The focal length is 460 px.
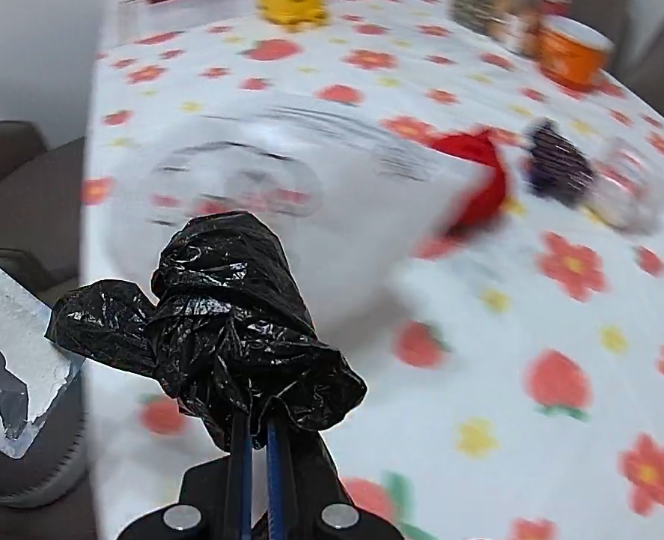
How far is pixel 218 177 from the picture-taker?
205 millimetres

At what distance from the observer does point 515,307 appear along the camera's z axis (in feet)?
1.088

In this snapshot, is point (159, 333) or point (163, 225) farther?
point (163, 225)

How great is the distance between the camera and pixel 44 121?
992mm

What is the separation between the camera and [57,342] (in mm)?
171

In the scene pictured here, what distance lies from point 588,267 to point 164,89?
52.2cm

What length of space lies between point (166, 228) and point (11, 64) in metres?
1.039

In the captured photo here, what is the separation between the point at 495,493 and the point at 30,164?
1.166 m

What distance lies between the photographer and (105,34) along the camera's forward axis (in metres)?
0.717

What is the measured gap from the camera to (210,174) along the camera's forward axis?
0.207m

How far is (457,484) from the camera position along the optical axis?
247mm

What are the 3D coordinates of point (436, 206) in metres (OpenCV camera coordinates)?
(0.050, -0.030, 0.214)

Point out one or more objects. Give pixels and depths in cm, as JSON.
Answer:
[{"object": "table", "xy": [632, 355], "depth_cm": 30.7}, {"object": "knotted black bag", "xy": [242, 317], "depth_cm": 12.2}]

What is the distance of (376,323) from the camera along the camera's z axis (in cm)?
31.9

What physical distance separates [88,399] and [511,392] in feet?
0.937

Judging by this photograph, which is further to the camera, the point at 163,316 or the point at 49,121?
the point at 49,121

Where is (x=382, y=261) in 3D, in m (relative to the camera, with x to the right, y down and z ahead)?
(0.025, -0.005, 0.224)
